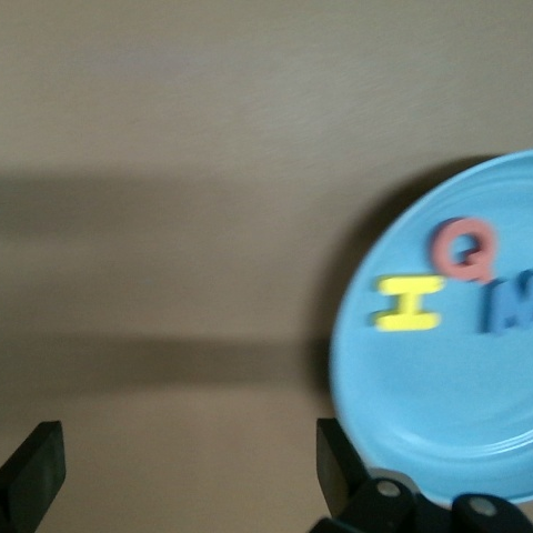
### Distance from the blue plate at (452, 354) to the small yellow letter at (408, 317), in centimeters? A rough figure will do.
Approximately 4 cm.

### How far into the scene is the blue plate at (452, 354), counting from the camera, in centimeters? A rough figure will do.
23 cm.

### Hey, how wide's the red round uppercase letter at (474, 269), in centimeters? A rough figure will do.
roughly 3 cm

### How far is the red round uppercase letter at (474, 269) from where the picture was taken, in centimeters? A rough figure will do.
22 cm, roughly.

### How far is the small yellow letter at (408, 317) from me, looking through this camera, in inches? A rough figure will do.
Roughly 9 in from the viewpoint.

